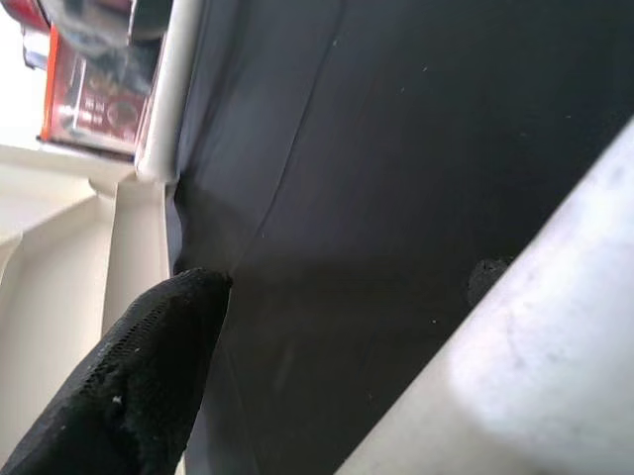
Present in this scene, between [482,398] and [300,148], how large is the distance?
0.625 feet

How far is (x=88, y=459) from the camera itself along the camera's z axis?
5.7cm

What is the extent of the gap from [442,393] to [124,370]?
5.2 cm

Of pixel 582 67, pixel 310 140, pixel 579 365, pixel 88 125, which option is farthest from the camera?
pixel 88 125

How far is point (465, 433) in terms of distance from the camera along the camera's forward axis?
6.4cm

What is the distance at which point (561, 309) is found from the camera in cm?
6.0

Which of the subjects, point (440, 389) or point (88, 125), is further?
point (88, 125)

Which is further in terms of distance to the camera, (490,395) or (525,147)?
(525,147)

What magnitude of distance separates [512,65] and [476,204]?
0.114ft

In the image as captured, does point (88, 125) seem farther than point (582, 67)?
Yes

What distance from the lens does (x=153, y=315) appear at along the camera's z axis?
0.237 ft

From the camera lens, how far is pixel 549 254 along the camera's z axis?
65mm

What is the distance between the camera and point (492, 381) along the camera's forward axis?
6.4cm

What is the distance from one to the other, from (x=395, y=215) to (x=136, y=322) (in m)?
0.084

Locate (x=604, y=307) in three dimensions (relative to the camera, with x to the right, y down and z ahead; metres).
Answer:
(0.040, 0.010, 0.056)

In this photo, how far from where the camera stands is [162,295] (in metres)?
0.079

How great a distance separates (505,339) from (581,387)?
12mm

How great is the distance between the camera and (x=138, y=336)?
0.221ft

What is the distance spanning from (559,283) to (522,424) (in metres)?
0.022

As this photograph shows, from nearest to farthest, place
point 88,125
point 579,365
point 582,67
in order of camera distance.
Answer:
point 579,365, point 582,67, point 88,125

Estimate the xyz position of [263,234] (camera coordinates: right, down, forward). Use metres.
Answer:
(-0.035, 0.001, 0.261)

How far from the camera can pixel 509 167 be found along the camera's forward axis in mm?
94

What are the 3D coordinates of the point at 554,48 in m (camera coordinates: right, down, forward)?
(0.052, -0.041, 0.088)
